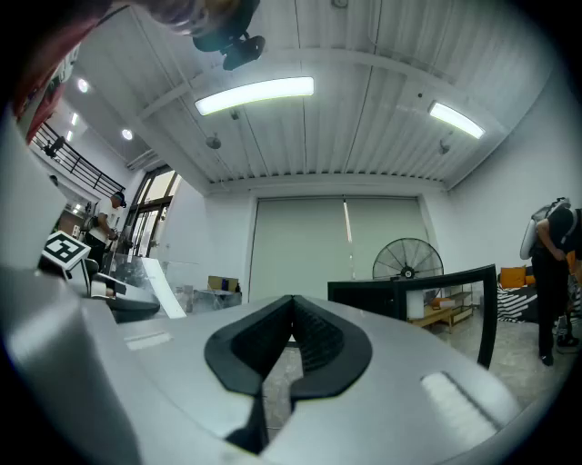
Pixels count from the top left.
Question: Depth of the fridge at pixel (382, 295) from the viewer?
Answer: 54 centimeters.

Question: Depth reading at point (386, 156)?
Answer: 194 centimeters.

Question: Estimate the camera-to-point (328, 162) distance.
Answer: 221 centimeters.

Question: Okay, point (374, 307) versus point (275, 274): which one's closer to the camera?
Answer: Point (374, 307).

